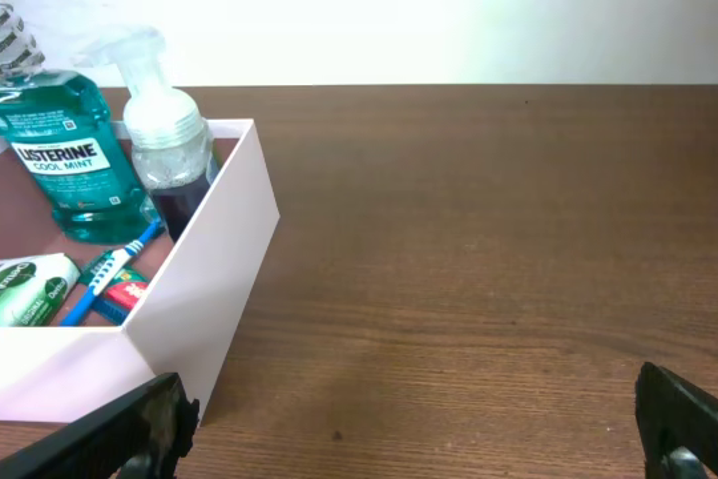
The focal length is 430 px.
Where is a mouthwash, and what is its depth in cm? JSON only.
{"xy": [39, 105], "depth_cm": 27.6}
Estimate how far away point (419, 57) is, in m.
0.570
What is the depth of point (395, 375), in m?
0.263
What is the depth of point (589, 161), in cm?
43.1
